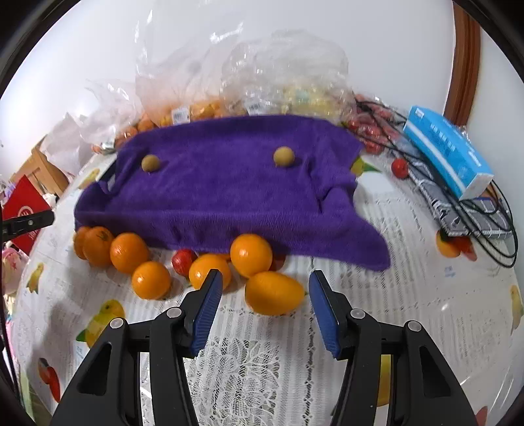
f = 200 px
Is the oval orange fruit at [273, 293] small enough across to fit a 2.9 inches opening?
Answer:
yes
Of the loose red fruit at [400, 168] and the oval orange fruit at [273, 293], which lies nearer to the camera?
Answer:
oval orange fruit
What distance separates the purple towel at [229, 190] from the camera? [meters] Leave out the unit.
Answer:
0.221
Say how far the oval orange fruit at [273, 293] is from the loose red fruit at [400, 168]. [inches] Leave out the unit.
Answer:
9.0
